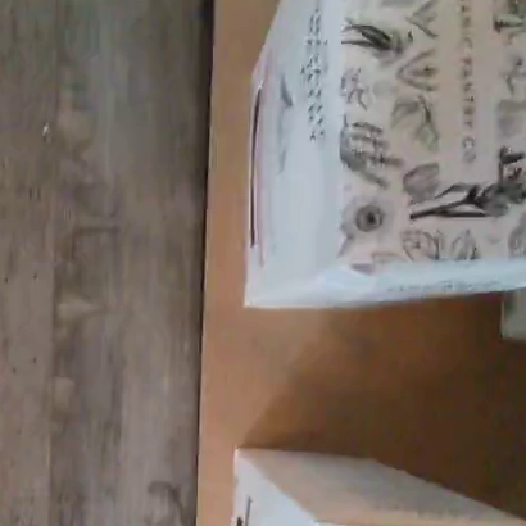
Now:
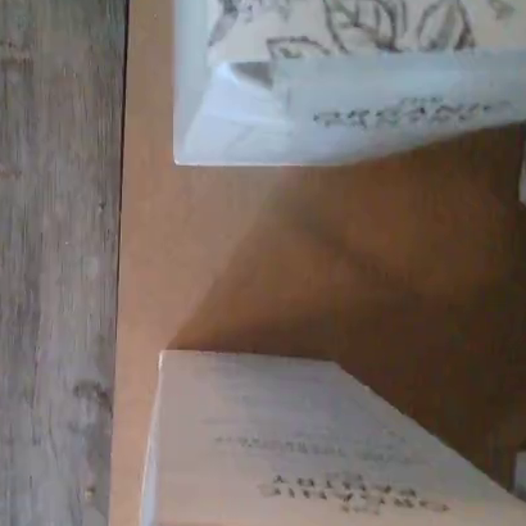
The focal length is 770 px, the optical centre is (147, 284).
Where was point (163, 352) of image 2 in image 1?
[237, 449]
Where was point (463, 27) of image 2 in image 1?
[473, 249]
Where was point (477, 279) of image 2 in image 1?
[473, 392]
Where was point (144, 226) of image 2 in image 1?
[220, 352]
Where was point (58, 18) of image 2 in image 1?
[139, 195]
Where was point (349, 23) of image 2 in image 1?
[414, 246]
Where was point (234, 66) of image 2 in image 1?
[354, 265]
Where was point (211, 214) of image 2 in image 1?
[270, 343]
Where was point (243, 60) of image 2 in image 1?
[359, 263]
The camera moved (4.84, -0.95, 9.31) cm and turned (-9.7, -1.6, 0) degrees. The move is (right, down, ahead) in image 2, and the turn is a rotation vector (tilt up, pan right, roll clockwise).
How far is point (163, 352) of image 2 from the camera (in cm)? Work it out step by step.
Same point in image 1: (237, 449)
Lens distortion: small
Without the rotation = (237, 449) rotated by (9.7, 1.6, 0) degrees = (257, 317)
Parallax in x = 257 - 163 = 94 px
Pixels from centre = 257 - 147 = 110 px
Depth = (focal length * move right - pixels from centre * move ahead) / parallax = (770 * 4.84 - 110 * 9.31) / 94 = (3726.8 - 1024.1) / 94 = 2702.7 / 94 = 28.8 cm
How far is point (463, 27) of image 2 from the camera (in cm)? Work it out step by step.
Same point in image 1: (473, 249)
Lens distortion: small
Without the rotation = (473, 249) rotated by (9.7, 1.6, 0) degrees = (506, 115)
Parallax in y = 115 - 27 = 88 px
Pixels from centre = 115 - 284 = -169 px
Depth = (focal length * move down - pixels from centre * move ahead) / parallax = (770 * (-0.95) - (-169) * 9.31) / 88 = (-731.5 - (-1573.39)) / 88 = 841.89 / 88 = 9.6 cm
